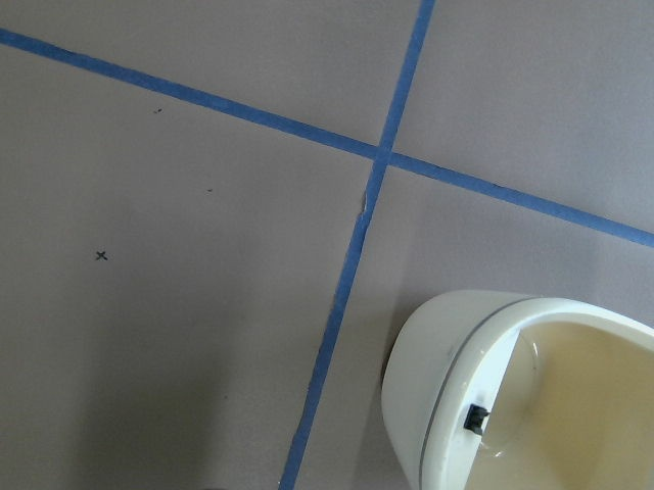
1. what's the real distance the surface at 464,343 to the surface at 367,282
Approximately 12.5 centimetres.
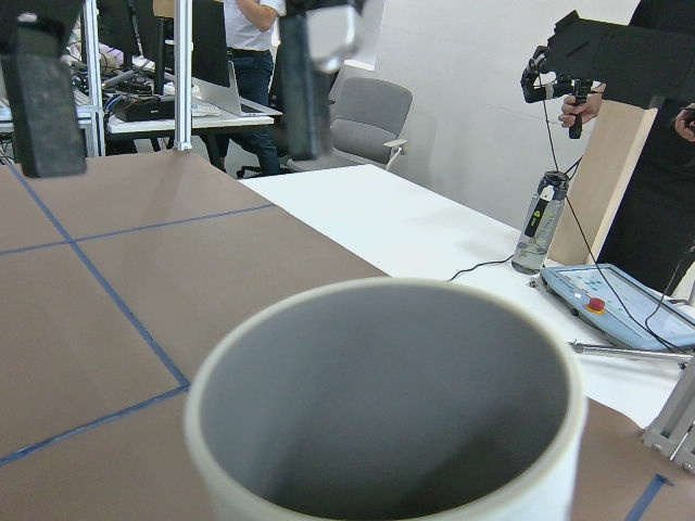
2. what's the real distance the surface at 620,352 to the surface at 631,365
Approximately 4.0 centimetres.
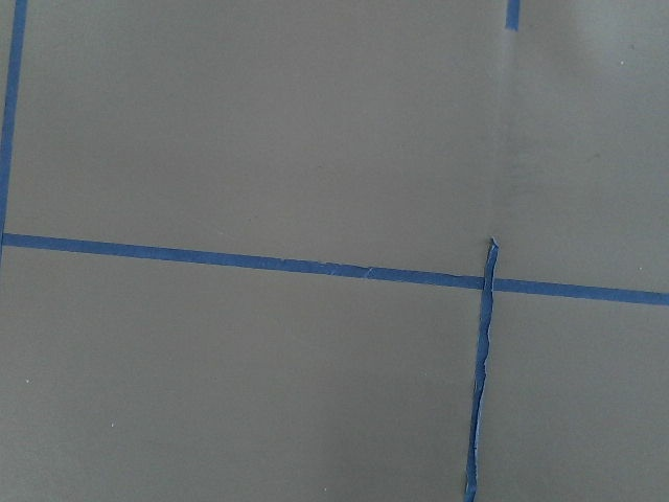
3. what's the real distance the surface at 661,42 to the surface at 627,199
Approximately 13.0 centimetres.
